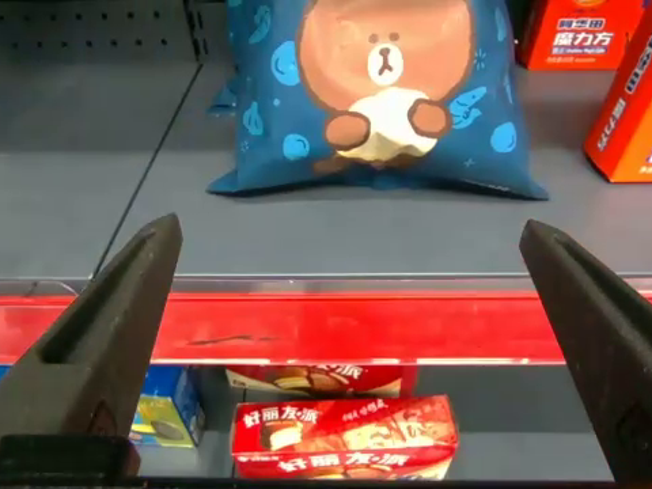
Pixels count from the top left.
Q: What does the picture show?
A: A gripper with two dark fingers faces grey store shelves holding a blue bag with a cartoon bear and several colourful snack boxes.
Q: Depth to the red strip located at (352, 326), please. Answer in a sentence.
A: Seen from the camera, the red strip located at (352, 326) lies at a depth of 9.2 inches.
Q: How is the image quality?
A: The scene is evenly lit but the image is a little soft and lacks fine detail.
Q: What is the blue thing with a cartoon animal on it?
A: A bear-printed snack bag
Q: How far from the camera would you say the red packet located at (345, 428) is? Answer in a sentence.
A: Looking through the camera, the red packet located at (345, 428) is about 19.2 inches away.
